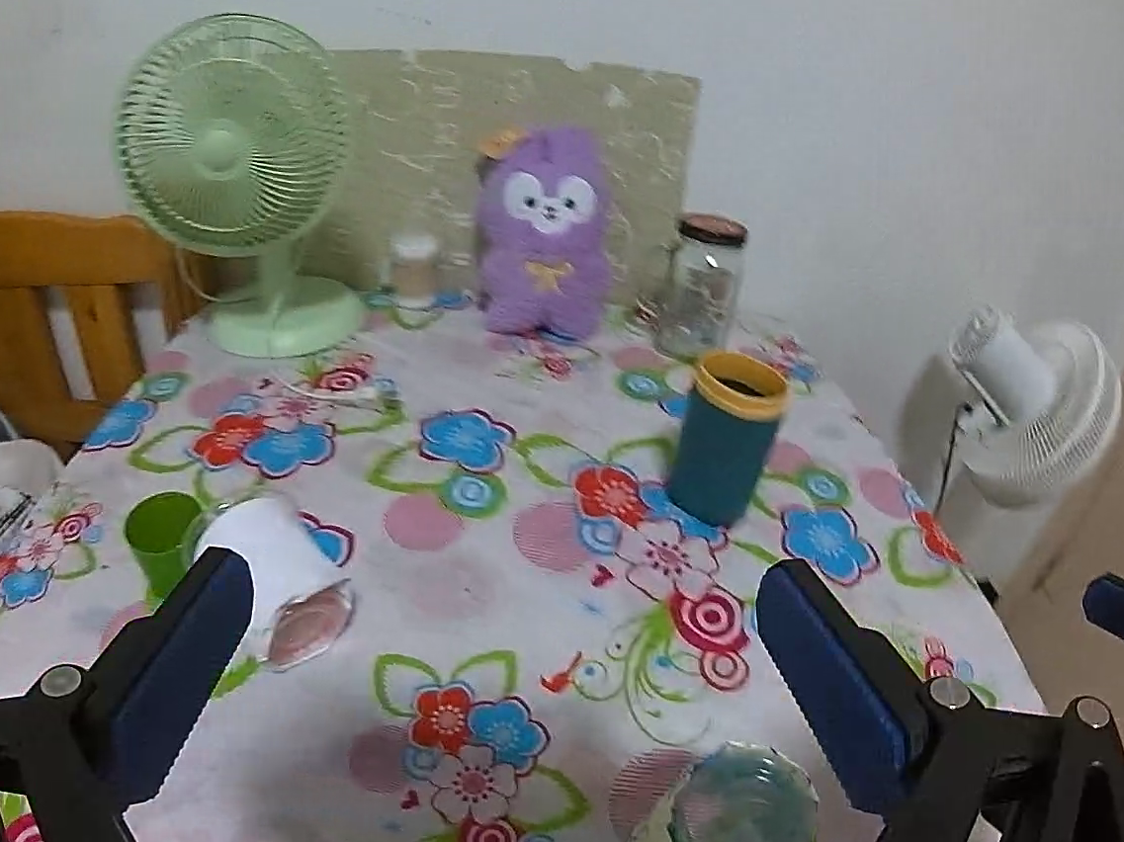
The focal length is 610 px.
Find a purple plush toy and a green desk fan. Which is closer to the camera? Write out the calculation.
Purple plush toy: at (546, 196), depth ≈ 59.8 cm
Green desk fan: at (233, 125), depth ≈ 42.1 cm
Depths: 42.1 < 59.8
Closer to the camera: green desk fan
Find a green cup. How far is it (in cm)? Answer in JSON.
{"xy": [156, 526], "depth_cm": 32.3}
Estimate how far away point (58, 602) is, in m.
0.292
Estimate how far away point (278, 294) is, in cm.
59.6
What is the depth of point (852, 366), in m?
0.783
